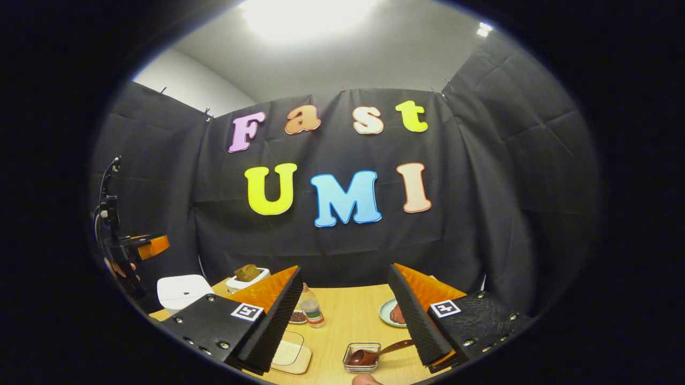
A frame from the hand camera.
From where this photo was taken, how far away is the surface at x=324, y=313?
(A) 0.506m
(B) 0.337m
A
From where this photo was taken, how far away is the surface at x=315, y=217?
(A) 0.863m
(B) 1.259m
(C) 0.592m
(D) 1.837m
A
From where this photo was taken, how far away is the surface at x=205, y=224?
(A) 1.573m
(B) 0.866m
B
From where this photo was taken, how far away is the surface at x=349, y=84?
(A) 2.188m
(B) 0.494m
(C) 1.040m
A
